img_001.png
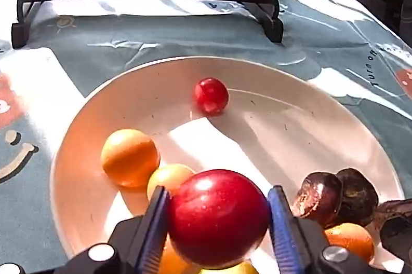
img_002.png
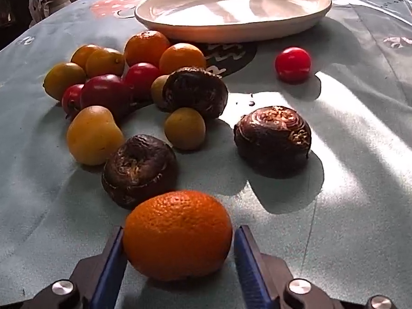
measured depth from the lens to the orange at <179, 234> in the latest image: 0.10 meters
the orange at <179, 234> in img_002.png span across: 0.04 meters
